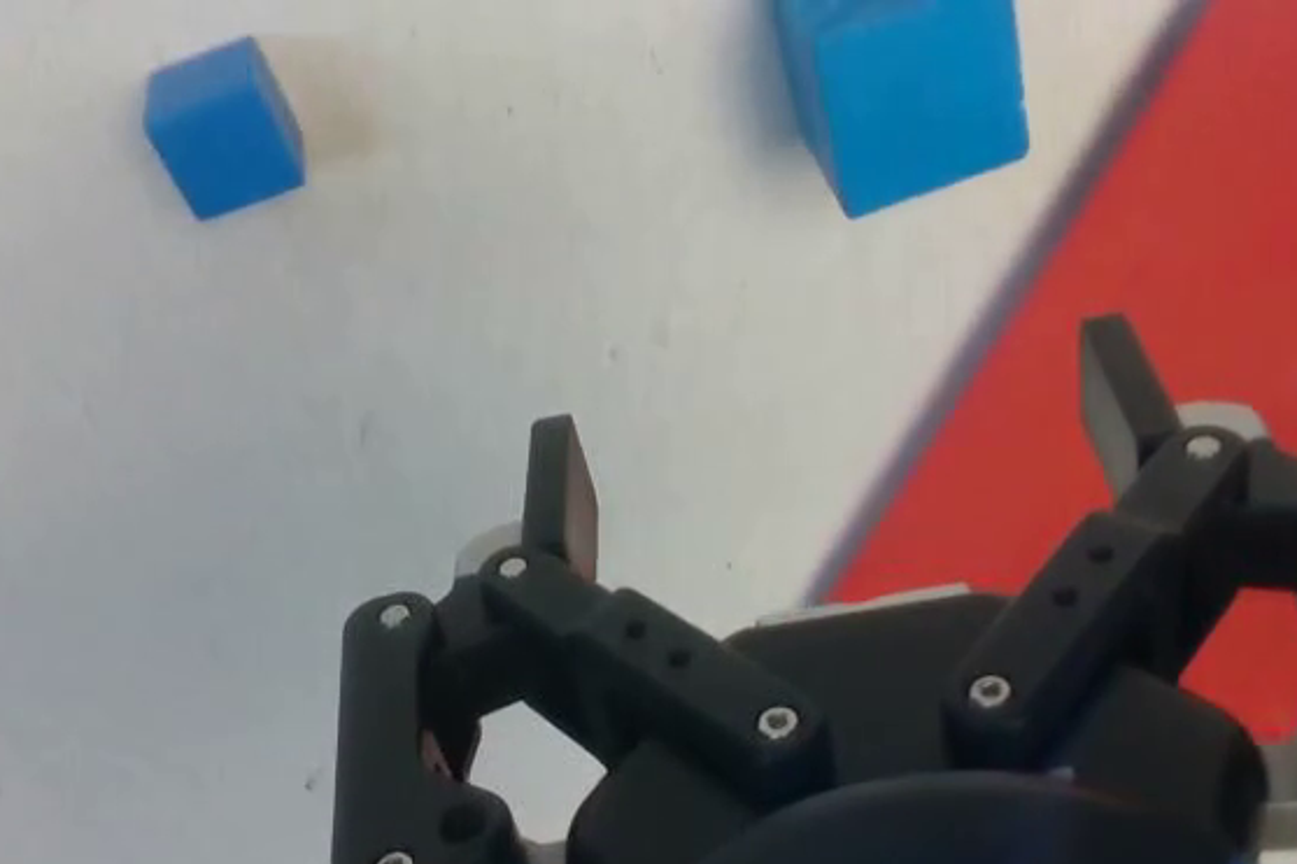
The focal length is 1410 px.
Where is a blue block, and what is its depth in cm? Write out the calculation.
Position in the image: (217, 117)
Edge pixels: (193, 56), (251, 201)
Size in the image = √((251 - 193)² + (201 - 56)²) = 156 px
Actual size ≈ 3.9 cm
Distance from the camera = focal length · actual size / size in the image = 1410 · 3.9 / 156 = 35.2 cm
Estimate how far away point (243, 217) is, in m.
0.397
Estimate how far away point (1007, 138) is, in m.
0.358
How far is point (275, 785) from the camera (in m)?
0.565
